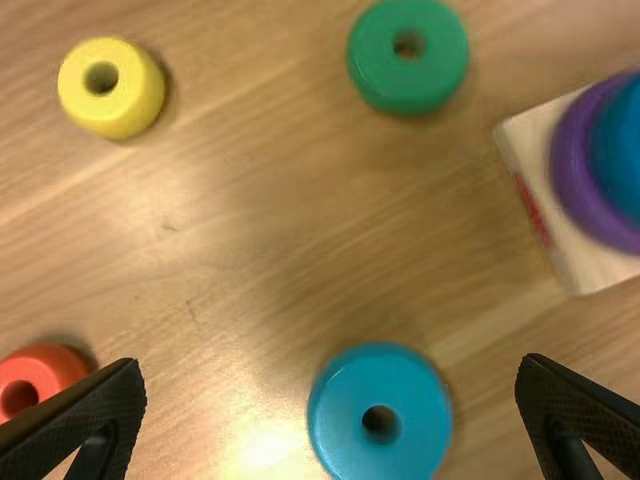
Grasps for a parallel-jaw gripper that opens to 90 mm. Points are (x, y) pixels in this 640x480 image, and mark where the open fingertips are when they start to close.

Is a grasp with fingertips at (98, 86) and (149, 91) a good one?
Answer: No

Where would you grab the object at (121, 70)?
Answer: [[75, 148], [169, 47]]

